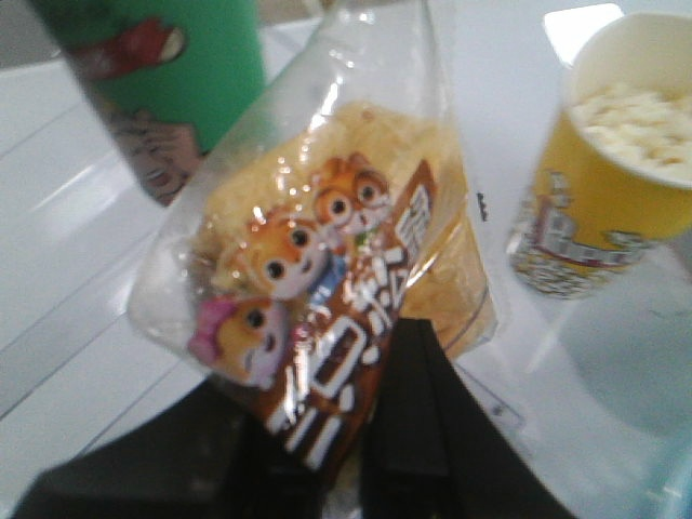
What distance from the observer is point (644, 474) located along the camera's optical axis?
0.35 metres

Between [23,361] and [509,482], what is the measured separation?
1.398 ft

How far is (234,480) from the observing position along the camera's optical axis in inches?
2.66

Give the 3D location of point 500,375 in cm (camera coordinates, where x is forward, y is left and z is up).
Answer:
(38.7, -11.1, -10.2)

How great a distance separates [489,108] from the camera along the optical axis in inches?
19.95

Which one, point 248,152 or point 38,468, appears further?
point 38,468

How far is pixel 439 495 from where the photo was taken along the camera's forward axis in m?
0.07

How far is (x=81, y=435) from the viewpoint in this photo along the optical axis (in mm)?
375

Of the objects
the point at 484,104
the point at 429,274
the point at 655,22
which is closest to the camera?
the point at 429,274

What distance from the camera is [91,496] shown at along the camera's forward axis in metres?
0.06

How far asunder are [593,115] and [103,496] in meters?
0.28

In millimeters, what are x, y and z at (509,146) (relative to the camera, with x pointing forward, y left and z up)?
(485, -148, 81)

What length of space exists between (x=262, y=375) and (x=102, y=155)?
471 millimetres

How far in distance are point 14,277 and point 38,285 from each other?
0.89 inches

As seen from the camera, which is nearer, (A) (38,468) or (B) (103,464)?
(B) (103,464)

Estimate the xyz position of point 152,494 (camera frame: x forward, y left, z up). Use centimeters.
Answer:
(6.1, 2.2, -3.0)

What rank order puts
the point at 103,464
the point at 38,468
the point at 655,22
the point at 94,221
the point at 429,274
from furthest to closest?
1. the point at 94,221
2. the point at 38,468
3. the point at 655,22
4. the point at 429,274
5. the point at 103,464

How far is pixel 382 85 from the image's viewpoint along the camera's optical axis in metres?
0.14

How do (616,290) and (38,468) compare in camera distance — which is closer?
(38,468)

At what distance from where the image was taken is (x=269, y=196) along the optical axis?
10.4cm

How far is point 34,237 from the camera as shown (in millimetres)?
452

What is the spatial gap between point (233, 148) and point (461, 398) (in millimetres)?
81
